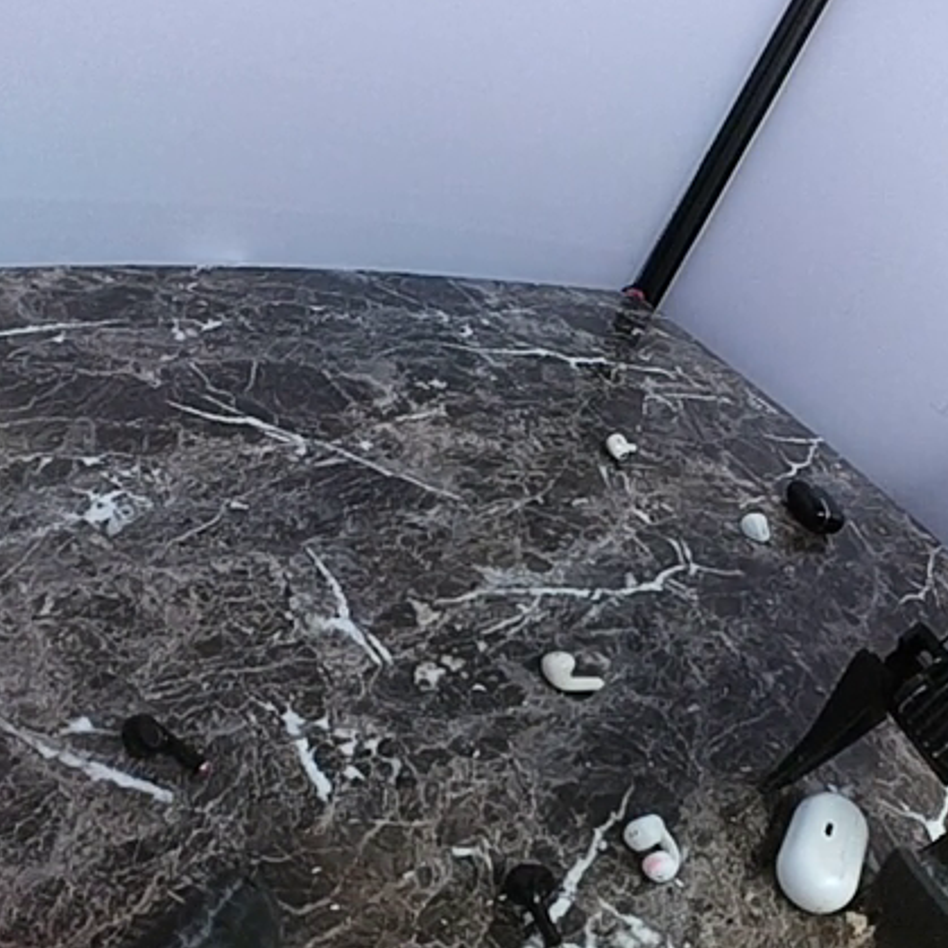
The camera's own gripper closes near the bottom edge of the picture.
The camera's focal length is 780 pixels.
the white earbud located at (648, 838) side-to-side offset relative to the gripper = right by 31 mm
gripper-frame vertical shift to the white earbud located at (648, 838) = down by 147 mm
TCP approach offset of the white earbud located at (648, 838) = 143 mm
